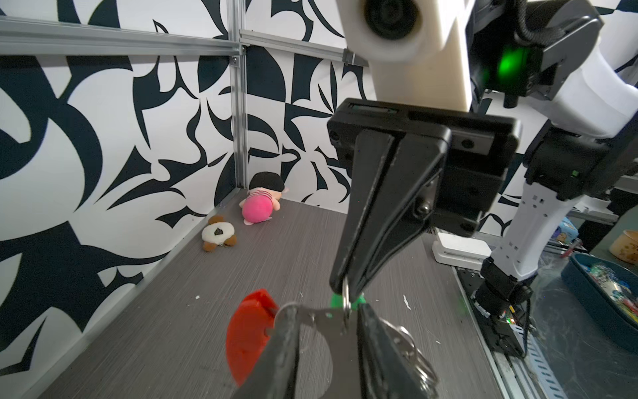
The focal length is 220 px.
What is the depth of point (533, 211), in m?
0.395
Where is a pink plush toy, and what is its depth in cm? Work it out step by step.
Pixel: (266, 187)
Opposite edges: (250, 224), (275, 173)
Span in pixels = sqrt((275 - 250)^2 + (224 - 173)^2) = 57 px
True span ≈ 17.4 cm
Distance = focal length * true span / span in pixels = 220 * 17.4 / 57 = 67.2 cm
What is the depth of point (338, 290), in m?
0.102
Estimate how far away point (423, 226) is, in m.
0.139
